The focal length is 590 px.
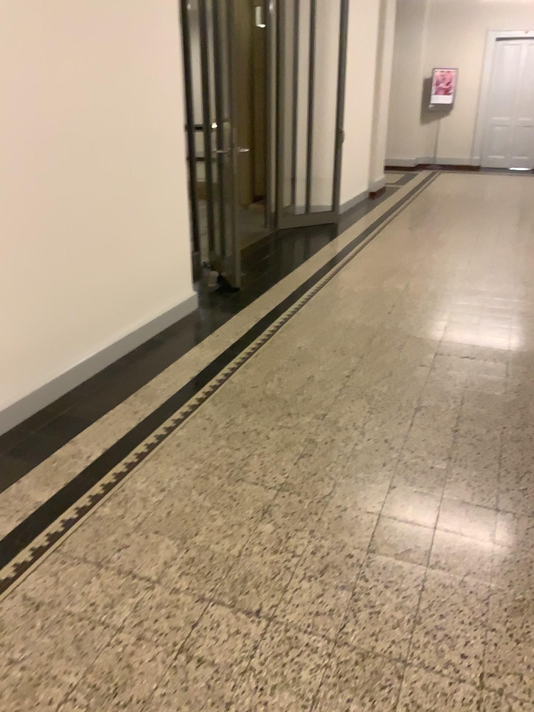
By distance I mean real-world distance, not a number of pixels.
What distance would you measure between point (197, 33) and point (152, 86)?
64 cm

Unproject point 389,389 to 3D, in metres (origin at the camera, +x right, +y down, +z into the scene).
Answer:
(0.66, 0.22, 3.16)

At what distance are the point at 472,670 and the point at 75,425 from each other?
1962 mm

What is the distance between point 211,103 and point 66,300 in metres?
1.87

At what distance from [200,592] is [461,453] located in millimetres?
1325

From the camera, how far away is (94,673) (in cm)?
161

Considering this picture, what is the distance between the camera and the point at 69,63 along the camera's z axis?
2809 millimetres

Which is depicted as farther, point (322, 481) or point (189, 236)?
point (189, 236)

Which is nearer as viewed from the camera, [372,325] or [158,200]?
[158,200]

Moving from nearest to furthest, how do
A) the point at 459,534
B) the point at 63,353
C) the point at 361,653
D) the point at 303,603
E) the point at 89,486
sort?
the point at 361,653 < the point at 303,603 < the point at 459,534 < the point at 89,486 < the point at 63,353

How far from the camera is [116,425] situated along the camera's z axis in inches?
111

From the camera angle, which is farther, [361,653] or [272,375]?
[272,375]

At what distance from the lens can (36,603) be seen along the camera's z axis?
1.82 metres

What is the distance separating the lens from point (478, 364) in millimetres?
3430

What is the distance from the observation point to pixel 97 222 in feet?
10.5

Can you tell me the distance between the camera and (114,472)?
8.09ft

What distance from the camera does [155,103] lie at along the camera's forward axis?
138 inches

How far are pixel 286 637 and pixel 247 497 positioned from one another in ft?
2.15

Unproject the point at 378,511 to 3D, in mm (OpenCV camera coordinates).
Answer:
(423, 615, 2236)

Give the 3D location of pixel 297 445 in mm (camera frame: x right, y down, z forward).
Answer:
(142, 434, 2664)

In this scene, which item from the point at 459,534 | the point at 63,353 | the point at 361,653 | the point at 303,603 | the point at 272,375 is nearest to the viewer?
the point at 361,653

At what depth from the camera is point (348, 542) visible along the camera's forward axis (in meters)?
2.08

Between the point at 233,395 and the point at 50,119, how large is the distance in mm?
1585
